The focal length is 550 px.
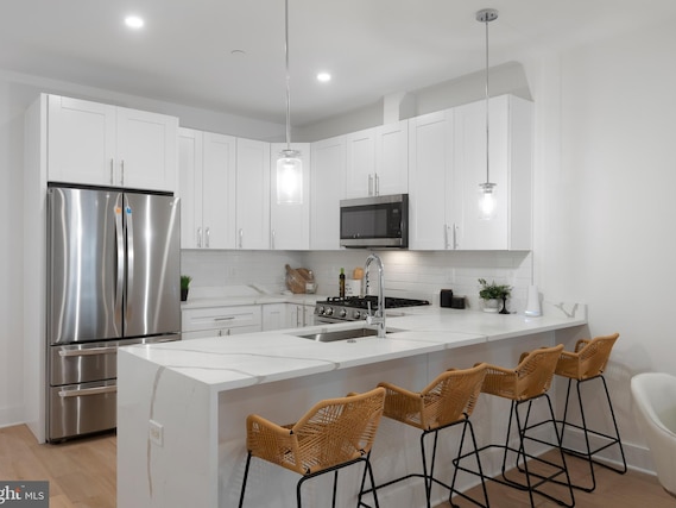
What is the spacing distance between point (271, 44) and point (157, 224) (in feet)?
5.32

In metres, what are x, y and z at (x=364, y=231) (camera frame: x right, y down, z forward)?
(0.23, -0.19, 4.70)

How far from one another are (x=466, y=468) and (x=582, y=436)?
108 centimetres

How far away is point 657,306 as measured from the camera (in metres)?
3.32

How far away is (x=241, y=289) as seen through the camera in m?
5.60

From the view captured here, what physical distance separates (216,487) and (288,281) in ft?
13.0

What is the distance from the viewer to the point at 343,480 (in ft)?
8.37

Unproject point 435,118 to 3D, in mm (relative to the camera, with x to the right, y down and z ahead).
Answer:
(748, -1040, 4176)

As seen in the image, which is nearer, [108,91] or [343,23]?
[343,23]

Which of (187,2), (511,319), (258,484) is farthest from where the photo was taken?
(511,319)

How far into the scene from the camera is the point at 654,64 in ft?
11.0

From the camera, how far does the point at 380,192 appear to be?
4639 millimetres

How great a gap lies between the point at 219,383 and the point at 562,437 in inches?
107

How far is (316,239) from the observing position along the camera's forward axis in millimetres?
5324

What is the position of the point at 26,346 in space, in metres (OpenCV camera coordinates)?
(-2.42, 0.72, 4.28)

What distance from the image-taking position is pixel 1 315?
4310 mm

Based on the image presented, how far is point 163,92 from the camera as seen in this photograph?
4.79 metres

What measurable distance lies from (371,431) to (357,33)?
2501 millimetres

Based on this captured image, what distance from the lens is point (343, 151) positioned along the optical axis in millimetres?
4980

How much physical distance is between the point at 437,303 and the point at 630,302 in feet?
4.93

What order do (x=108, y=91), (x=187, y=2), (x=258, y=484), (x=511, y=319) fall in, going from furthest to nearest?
(x=108, y=91) → (x=511, y=319) → (x=187, y=2) → (x=258, y=484)

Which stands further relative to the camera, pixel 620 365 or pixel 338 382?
pixel 620 365

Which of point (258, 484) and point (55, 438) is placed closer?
point (258, 484)
